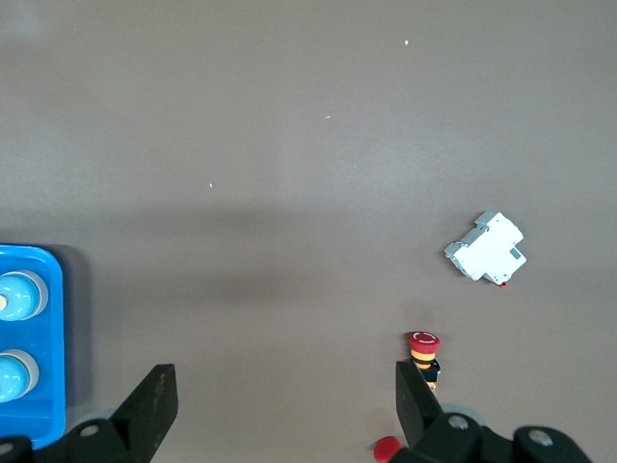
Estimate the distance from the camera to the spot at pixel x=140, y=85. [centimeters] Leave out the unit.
45
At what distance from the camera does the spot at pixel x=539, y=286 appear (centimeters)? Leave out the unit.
47
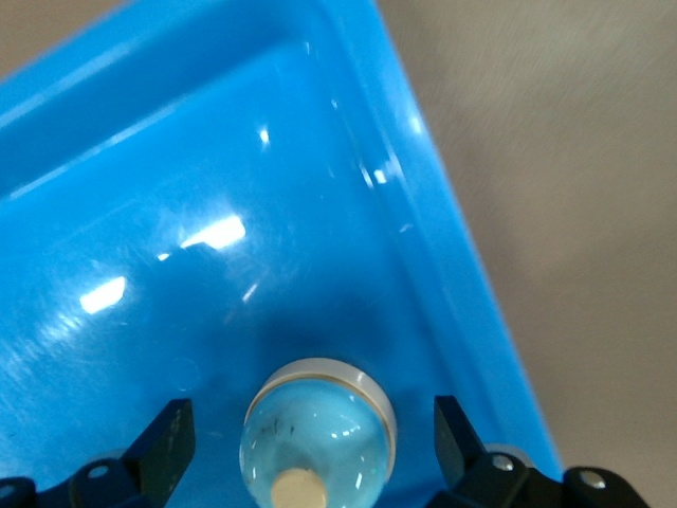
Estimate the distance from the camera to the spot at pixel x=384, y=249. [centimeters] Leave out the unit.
16
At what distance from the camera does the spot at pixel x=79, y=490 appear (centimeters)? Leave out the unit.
10
